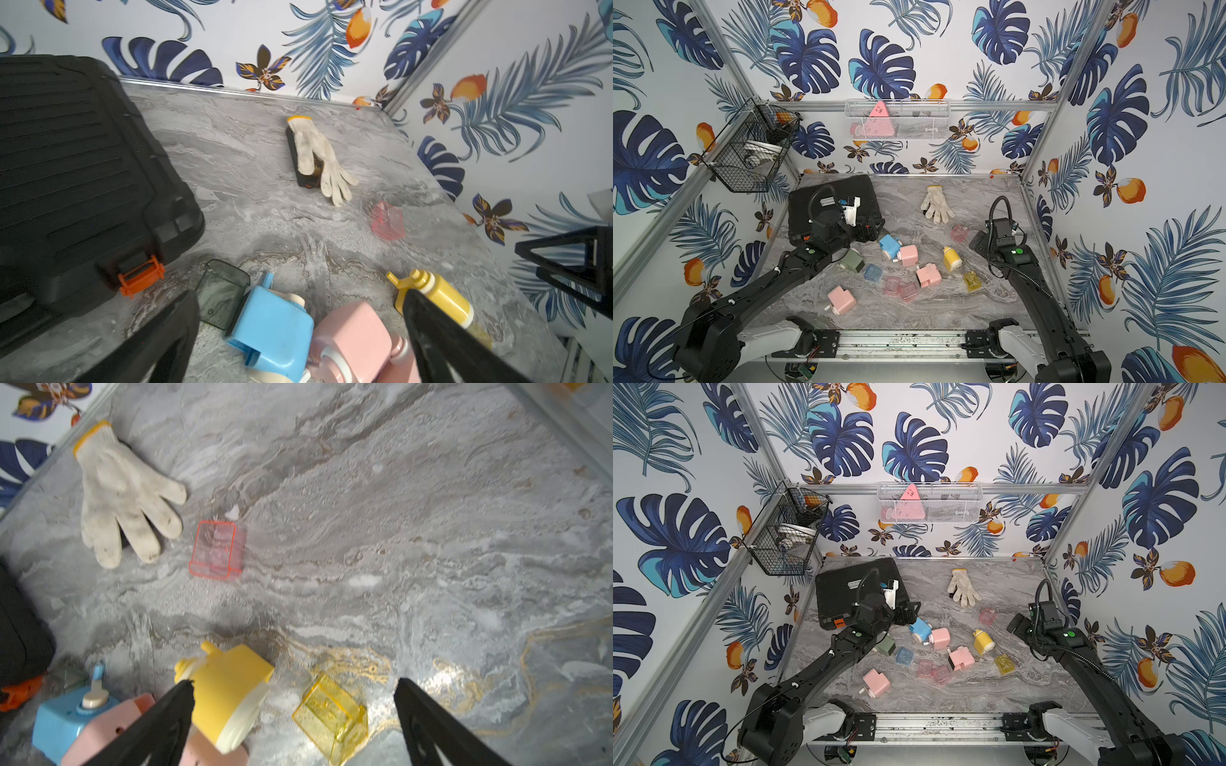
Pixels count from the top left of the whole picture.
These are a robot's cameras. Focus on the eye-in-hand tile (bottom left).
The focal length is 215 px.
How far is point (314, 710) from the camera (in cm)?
23.4
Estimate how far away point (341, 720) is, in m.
0.225
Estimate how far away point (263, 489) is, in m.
0.270
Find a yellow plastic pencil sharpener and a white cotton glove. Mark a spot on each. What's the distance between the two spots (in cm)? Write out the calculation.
Yellow plastic pencil sharpener: pixel (228, 691), depth ≈ 18.5 cm
White cotton glove: pixel (126, 498), depth ≈ 30.0 cm
Gap across the image ≈ 26.1 cm
Depth gap = 30.0 − 18.5 = 11.5 cm
Straight-line distance = √(gap across the image² + depth gap²) = √(26.1² + 11.5²) = 28.5 cm
